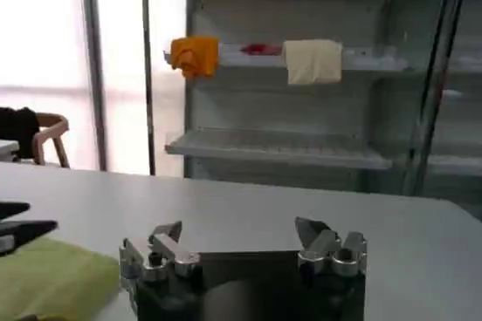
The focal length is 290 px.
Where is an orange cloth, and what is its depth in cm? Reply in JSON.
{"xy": [194, 51], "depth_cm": 108.1}
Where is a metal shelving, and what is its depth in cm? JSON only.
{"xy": [231, 144], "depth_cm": 125.4}
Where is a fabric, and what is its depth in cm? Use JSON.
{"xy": [313, 56], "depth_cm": 103.3}
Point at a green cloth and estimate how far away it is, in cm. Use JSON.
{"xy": [54, 279], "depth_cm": 32.0}
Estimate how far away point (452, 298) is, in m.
0.313
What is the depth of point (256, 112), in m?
1.481
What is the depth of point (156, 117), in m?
1.812
